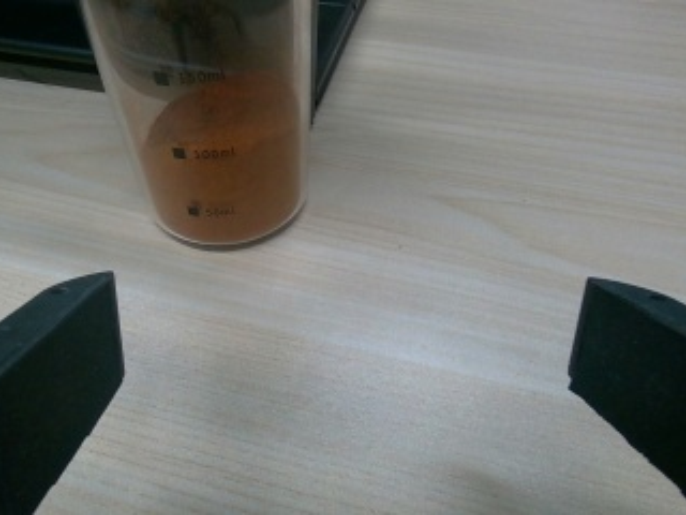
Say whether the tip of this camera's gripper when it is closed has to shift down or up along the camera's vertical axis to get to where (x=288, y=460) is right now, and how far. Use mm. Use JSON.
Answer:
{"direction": "down", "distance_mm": 58}

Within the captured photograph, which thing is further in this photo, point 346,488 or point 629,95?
point 629,95

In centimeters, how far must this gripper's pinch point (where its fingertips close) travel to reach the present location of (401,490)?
7.6

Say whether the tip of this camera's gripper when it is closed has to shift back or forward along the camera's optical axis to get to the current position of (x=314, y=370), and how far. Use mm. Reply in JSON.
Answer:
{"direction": "forward", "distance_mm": 60}

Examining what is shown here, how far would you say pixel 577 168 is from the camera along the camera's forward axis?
10.30 inches

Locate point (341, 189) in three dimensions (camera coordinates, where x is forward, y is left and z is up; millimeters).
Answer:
(238, 1, 34)

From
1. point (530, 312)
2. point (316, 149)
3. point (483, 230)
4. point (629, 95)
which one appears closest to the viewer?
point (530, 312)

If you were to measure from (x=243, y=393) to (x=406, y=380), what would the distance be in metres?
0.059

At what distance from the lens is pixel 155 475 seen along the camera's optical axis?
0.470 ft

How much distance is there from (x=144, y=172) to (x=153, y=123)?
2.9 centimetres

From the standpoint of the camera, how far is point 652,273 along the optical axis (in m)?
0.216

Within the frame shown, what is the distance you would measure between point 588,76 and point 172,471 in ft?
1.123

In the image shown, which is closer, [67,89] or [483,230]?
[483,230]

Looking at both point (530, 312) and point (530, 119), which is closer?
point (530, 312)

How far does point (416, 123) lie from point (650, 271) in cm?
14.0

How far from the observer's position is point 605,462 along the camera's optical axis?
16.0 centimetres

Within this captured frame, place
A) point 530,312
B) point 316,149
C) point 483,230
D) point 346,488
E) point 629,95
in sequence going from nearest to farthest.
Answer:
1. point 346,488
2. point 530,312
3. point 483,230
4. point 316,149
5. point 629,95

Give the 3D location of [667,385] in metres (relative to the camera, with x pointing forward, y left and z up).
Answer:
(0.079, -0.052, -0.020)

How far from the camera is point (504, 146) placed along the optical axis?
270 millimetres

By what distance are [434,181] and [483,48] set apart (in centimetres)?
15.8

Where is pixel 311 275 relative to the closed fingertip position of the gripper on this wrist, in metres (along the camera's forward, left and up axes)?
(0.088, 0.012, 0.001)

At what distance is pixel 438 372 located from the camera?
0.176 m

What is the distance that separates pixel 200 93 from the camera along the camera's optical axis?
0.156 metres

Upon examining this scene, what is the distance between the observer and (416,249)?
21.5 cm

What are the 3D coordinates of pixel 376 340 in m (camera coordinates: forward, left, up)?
(0.183, -0.012, -0.032)

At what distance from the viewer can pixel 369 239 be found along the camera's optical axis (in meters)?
0.217

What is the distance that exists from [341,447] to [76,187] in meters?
0.182
